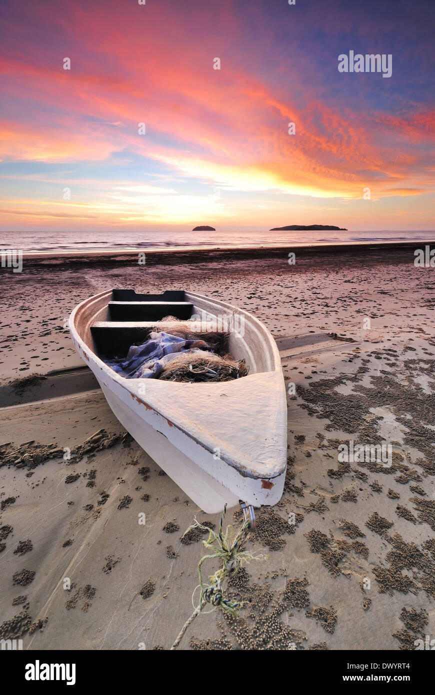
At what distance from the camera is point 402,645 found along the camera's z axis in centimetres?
179

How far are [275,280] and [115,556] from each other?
13353 mm

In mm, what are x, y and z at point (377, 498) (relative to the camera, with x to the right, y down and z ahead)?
(1431, 1351, 2719)

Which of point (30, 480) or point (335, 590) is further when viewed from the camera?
point (30, 480)

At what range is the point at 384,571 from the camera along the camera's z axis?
214 cm

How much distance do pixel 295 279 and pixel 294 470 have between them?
12.6 metres

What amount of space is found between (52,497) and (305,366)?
13.5 ft

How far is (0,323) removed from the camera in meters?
7.76

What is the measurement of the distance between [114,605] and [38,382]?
12.4 ft

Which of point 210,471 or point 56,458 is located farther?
point 56,458

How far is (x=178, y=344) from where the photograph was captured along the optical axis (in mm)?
4336

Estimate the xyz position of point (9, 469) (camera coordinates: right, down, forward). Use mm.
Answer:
(-2150, 1257, 3143)

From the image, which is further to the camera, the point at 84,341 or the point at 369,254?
the point at 369,254

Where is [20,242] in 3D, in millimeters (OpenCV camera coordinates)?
(-24174, -12932, 37406)

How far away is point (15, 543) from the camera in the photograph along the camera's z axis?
7.95 feet

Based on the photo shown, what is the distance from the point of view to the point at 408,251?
2931 cm

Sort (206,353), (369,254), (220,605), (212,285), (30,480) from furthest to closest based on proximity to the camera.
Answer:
(369,254) > (212,285) > (206,353) > (30,480) > (220,605)

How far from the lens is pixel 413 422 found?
372 cm

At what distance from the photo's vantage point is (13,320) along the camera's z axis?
798 centimetres

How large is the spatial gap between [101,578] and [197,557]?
0.69 meters

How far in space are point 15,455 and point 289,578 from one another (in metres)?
2.98

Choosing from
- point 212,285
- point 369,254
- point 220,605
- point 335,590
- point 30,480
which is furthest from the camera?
point 369,254

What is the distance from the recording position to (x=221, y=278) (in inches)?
600
